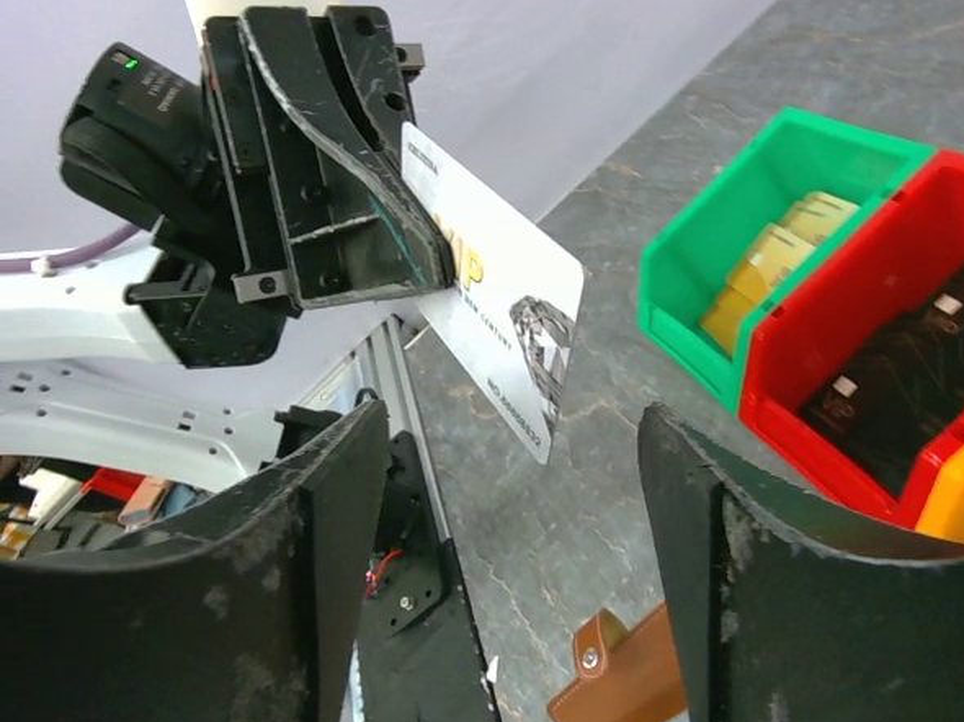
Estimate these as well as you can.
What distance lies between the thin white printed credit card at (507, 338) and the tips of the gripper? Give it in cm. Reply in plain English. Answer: Straight-line range from the fingertips to the thin white printed credit card at (507, 338): 1.9 centimetres.
